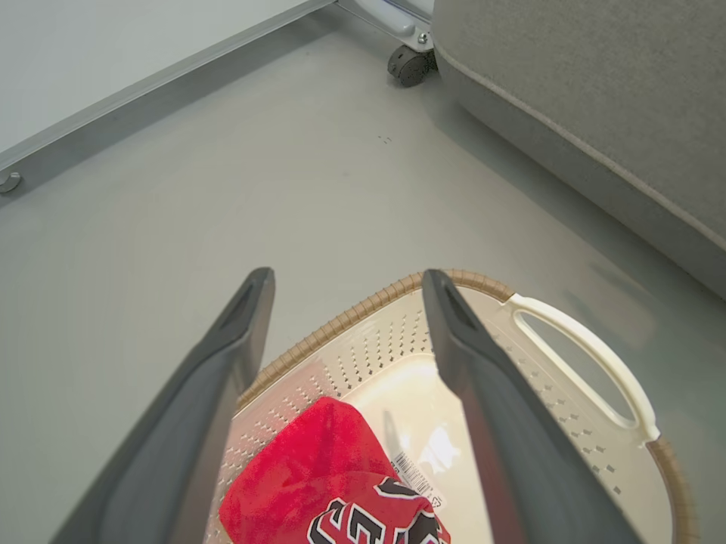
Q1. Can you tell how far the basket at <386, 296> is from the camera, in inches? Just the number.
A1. 10.2

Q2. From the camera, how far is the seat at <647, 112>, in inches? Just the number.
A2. 12.2

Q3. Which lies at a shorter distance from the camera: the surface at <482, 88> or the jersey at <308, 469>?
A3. jersey at <308, 469>

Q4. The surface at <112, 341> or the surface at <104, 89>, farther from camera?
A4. surface at <104, 89>

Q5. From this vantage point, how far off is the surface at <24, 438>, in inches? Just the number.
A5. 13.1

